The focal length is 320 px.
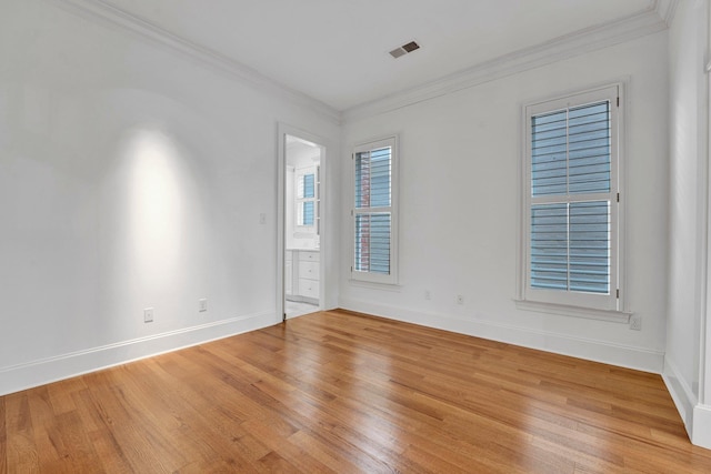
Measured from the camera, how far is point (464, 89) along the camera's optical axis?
3.50m

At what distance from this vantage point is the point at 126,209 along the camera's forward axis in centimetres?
267

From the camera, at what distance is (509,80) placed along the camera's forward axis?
127 inches

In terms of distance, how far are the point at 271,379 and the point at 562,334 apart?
2544 millimetres

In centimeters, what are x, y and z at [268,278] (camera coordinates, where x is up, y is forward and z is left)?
(-48, 375, 101)

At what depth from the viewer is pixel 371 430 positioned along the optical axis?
1.76 m

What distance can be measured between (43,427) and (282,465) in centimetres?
140

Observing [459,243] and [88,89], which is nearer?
[88,89]

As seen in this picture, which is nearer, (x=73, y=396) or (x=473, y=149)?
(x=73, y=396)

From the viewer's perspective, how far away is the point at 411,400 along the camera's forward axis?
2.08 meters

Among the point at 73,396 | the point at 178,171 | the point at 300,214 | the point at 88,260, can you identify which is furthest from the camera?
the point at 300,214

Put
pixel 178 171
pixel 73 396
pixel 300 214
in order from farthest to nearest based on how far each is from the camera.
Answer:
pixel 300 214 → pixel 178 171 → pixel 73 396

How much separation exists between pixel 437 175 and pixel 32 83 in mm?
3524

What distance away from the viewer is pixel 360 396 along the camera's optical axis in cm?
212

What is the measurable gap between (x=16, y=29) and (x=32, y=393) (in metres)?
2.44

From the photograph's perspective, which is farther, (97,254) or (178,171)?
(178,171)

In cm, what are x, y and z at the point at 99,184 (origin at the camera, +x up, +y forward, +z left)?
(41, 253, 200)

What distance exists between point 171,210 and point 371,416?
243 centimetres

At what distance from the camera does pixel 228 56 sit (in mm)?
3223

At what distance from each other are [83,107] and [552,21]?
377 cm

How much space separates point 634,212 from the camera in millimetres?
2598

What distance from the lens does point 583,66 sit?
9.29 ft

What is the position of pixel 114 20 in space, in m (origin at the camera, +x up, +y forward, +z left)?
(1.72, 2.56, 1.91)
